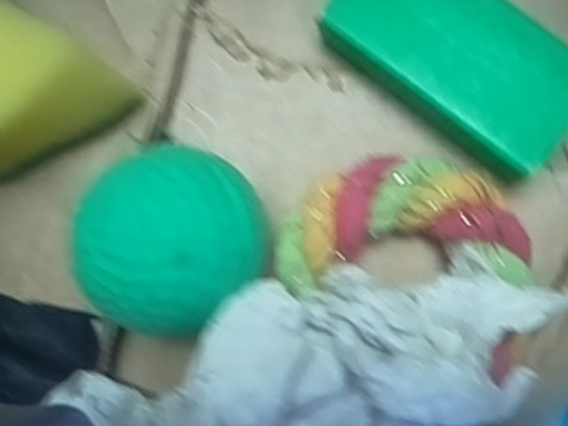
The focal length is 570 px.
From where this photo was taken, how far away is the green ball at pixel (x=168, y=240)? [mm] About 106 mm
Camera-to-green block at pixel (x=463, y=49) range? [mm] About 125 mm
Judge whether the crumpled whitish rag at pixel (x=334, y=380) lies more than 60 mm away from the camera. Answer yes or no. Yes
